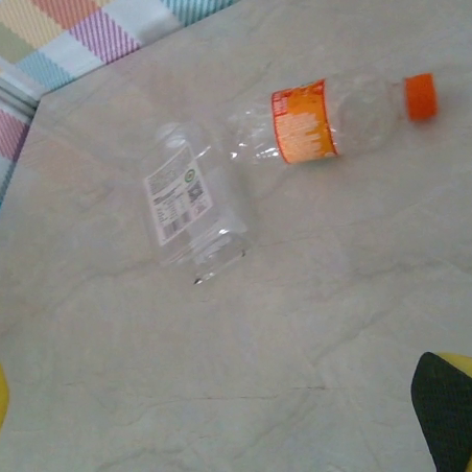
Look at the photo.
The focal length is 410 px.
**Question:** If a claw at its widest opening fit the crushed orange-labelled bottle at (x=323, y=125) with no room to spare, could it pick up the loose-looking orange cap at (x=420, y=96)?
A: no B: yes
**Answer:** B

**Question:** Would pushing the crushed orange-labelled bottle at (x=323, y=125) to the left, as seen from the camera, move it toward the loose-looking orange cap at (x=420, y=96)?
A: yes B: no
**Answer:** B

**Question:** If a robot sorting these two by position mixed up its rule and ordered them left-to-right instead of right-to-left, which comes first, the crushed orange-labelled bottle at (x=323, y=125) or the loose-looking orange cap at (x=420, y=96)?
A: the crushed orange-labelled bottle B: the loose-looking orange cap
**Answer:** A

